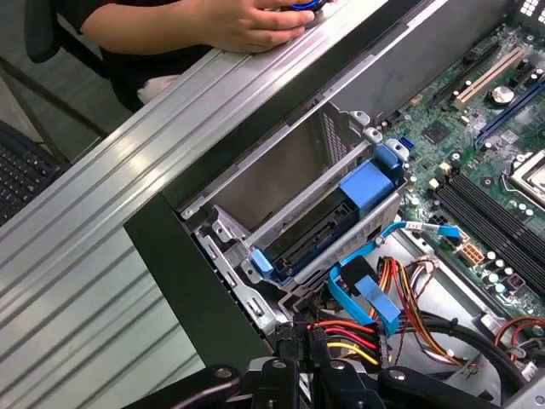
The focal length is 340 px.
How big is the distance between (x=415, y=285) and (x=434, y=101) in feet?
0.653

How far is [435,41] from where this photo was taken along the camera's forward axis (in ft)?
1.042

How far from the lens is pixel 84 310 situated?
423mm

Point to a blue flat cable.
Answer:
[370,298]

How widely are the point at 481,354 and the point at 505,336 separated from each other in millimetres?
57

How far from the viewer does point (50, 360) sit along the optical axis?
0.413 metres

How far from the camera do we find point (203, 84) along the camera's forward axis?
48.4 cm

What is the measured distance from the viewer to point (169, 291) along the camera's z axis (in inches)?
8.29

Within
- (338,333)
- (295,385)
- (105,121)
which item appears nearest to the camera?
(295,385)

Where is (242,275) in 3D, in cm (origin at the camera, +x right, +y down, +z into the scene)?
(-1.9, 4.3, 21.8)

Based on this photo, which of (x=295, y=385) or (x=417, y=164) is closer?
(x=295, y=385)

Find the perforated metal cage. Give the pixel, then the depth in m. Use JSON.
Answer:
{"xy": [285, 170], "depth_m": 0.322}

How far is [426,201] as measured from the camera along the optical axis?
0.340 metres

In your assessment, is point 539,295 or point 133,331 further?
point 133,331

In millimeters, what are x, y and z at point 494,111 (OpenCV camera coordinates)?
(235, -103, 352)

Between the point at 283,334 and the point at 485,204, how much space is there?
270 mm

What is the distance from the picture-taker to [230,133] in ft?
0.768

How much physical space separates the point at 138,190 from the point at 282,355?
386 mm

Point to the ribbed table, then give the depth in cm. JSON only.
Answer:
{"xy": [94, 256], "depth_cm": 44.4}

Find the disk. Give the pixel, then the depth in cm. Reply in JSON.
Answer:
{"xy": [317, 233], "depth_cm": 22.0}

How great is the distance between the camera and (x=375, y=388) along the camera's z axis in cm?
10.8
